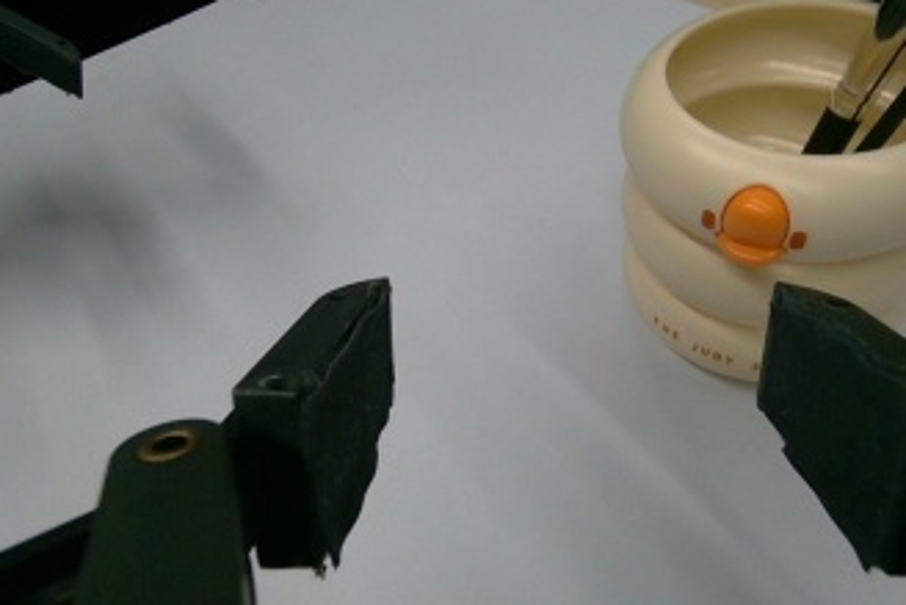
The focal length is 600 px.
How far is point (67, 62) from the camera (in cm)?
26.4
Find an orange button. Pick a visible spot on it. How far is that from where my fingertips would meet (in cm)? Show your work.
Where the fingertips would meet: pixel (566, 308), depth ≈ 11.2 cm
Orange button: pixel (758, 222), depth ≈ 15.1 cm
Ahead = object depth - fingertip depth = 15.1 - 11.2 = 3.9 cm
Right of the fingertips ≈ 5.1 cm
Down from the fingertips ≈ -1.9 cm
Distance = √(ahead² + right² + down²) = √(3.9² + 5.1² + (-1.9)²) = 6.7 cm
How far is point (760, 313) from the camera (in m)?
0.179
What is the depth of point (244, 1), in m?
0.508
